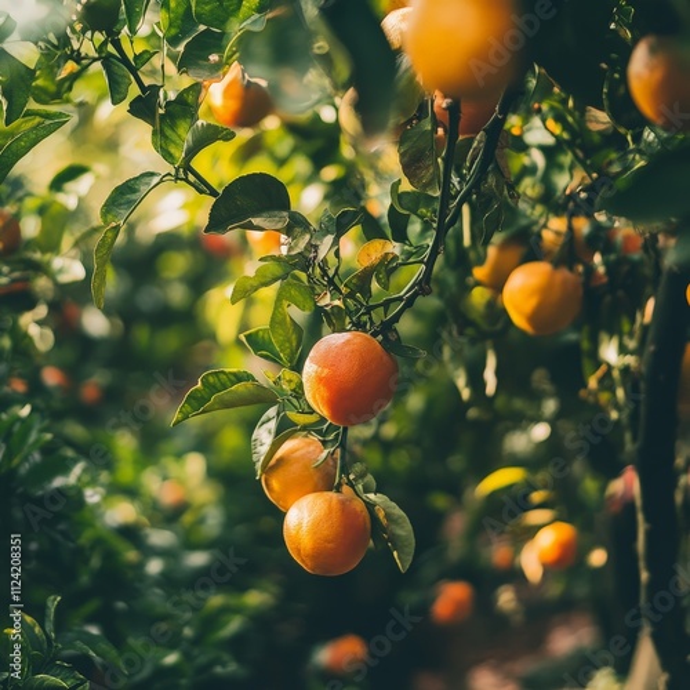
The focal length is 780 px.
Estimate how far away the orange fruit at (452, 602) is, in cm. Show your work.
Edges: (452, 580), (452, 624)
Real span: about 11.4 cm
Span in pixels = 624 - 580 = 44 px
Depth = focal length * real span / span in pixels = 780 * 11.4 / 44 = 202.1 cm
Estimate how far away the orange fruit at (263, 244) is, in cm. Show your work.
Edges: (247, 240), (281, 240)
Real span: about 5.7 cm
Span in pixels = 281 - 247 = 34 px
Depth = focal length * real span / span in pixels = 780 * 5.7 / 34 = 130.8 cm
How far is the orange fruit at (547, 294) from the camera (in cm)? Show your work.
Edges: (501, 298), (582, 298)
Real span: about 10.3 cm
Span in pixels = 582 - 501 = 81 px
Depth = focal length * real span / span in pixels = 780 * 10.3 / 81 = 99.2 cm
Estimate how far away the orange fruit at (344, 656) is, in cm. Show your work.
Edges: (315, 654), (368, 654)
Real span: about 12.9 cm
Span in pixels = 368 - 315 = 53 px
Depth = focal length * real span / span in pixels = 780 * 12.9 / 53 = 189.8 cm
